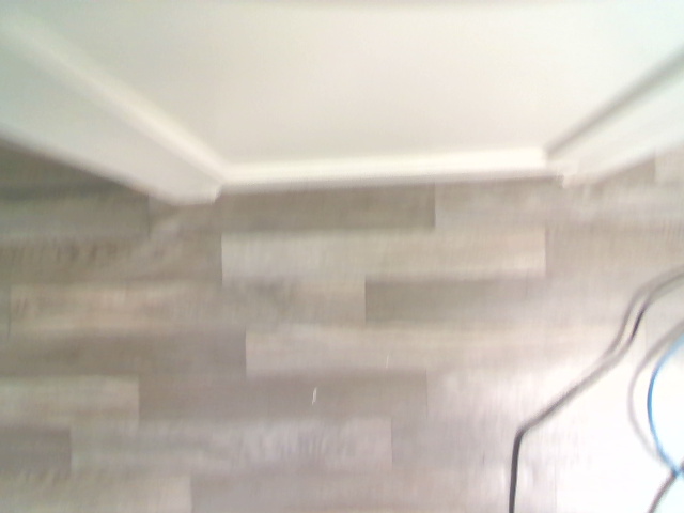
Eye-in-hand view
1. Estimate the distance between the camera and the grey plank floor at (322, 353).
88.0 cm.
